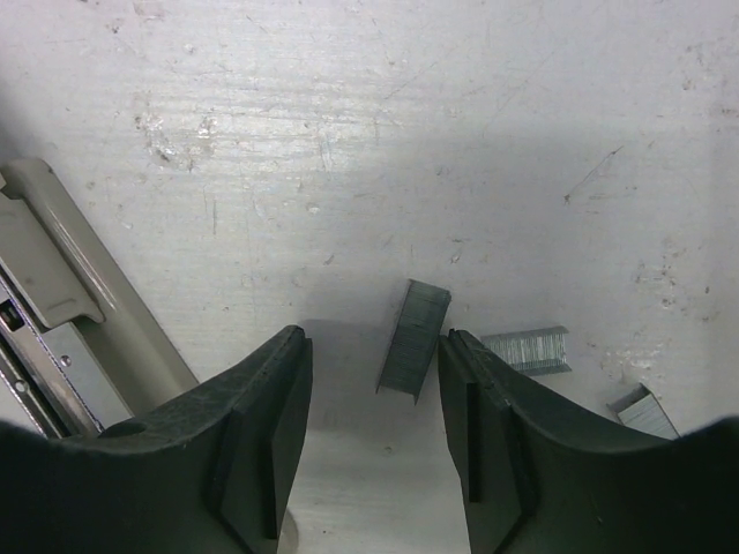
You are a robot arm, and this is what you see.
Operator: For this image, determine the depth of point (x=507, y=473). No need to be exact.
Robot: Its depth is about 7cm.
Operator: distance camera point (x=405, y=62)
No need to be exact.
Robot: It's about 14cm away.
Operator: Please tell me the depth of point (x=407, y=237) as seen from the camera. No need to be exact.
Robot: Around 15cm.
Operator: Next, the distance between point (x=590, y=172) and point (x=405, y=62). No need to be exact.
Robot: Around 6cm, point to point.
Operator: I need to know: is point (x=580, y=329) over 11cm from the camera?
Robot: yes
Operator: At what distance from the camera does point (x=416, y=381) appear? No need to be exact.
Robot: Approximately 15cm.
